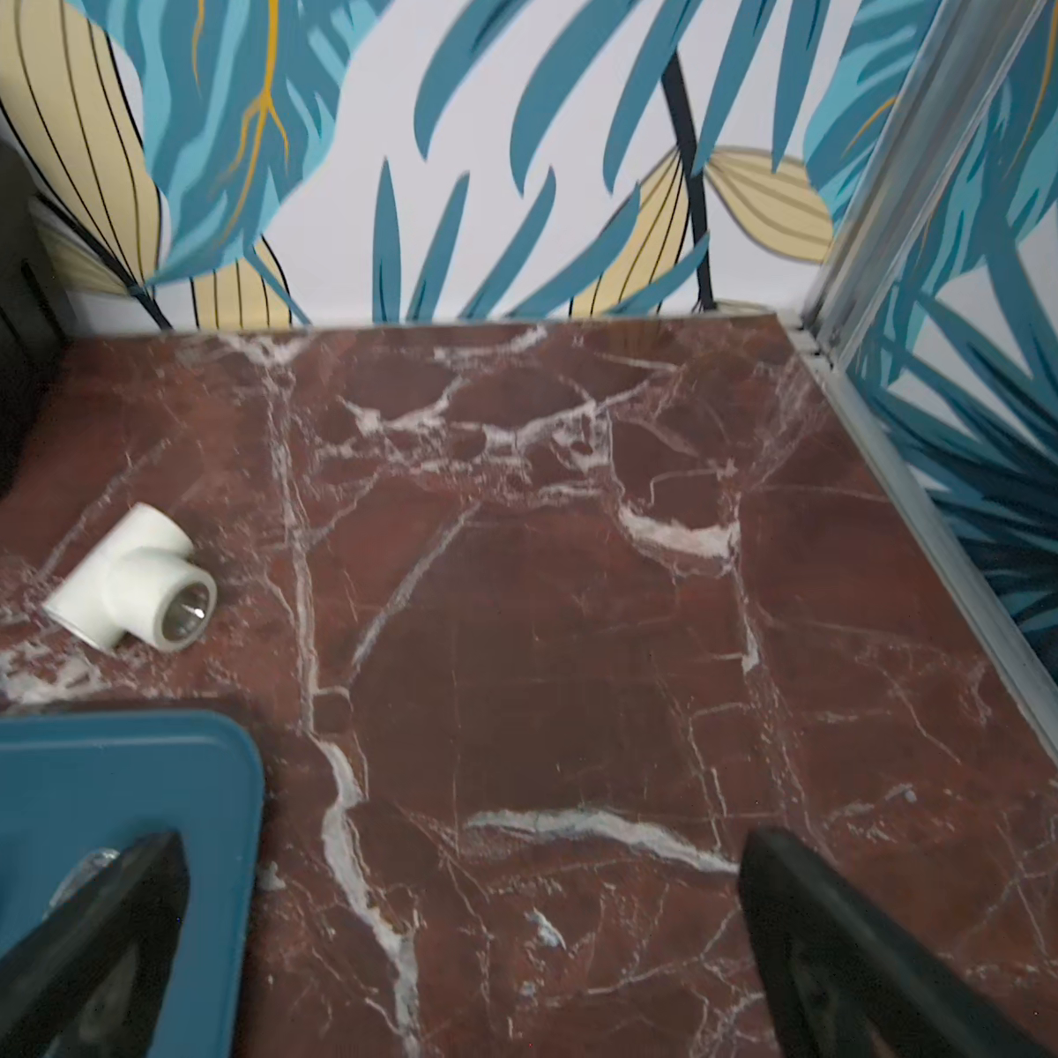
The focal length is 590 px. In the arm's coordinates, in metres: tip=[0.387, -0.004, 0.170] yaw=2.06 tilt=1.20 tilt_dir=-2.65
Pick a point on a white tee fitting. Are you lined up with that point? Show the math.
White tee fitting: pixel (134, 589)
Where the gripper would land if lowered vertically: (465, 989)
Error right in the picture ~ -0.147 m
Error up in the picture ~ 0.129 m
Picture right, in the arm's axes = (cos(yaw), sin(yaw)) = (cos(2.06), sin(2.06)) = (-0.470, 0.883)
Picture up, in the arm's axes = (-sin(yaw), cos(yaw)) = (-0.883, -0.470)
Move = error right * picture right + error up * picture up = -0.147 * (-0.470, 0.883) + 0.129 * (-0.883, -0.470) = (-0.045, -0.190) m
New position = tip + move = (0.387, -0.004) + (-0.045, -0.190) = (0.342, -0.194) m
Length of the move = sqrt((-0.045)**2 + (-0.190)**2) = 0.195 m
Lined up (within 0.02 m)? 0.195 >= 0.02, so no
